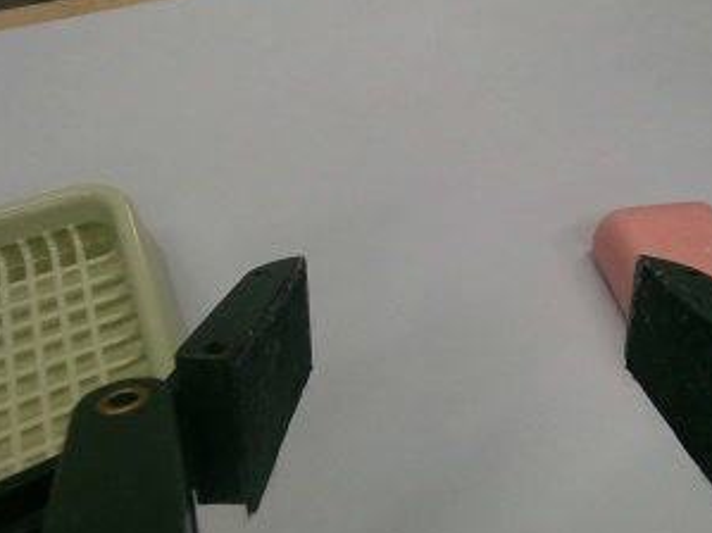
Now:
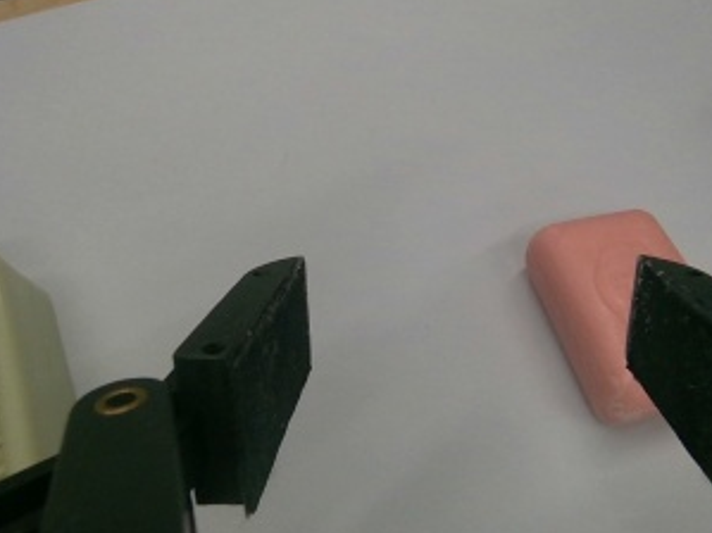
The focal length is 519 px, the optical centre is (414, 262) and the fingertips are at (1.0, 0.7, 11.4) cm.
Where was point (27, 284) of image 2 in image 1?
[147, 232]
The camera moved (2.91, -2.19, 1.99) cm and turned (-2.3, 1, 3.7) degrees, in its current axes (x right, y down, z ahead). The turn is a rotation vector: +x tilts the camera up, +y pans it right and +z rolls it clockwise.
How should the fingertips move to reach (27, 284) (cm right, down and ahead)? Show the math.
In image 1: (147, 232)
Lens distortion: small
Corrected for the turn = (147, 232) rotated by (2.3, -1, -3.7) degrees = (133, 228)
Shift in x = 133 - 27 = 106 px
Pixels from centre = 133 - 414 = -281 px
Depth = (focal length · move right - pixels from centre · move ahead) / shift = (519 · 2.91 - (-281) · 1.99) / 106 = (1510.29 - (-559.19)) / 106 = 2069.48 / 106 = 19.5 cm
Right of the camera ≈ -14.7 cm
Down from the camera ≈ 0.8 cm
Offset = (right, down, depth) - fingertips = (-14.7, 0.8, 19.5) - (1.0, 0.7, 11.4) = (-15.7, 0.1, 8.1) cm
Between the fingers? no
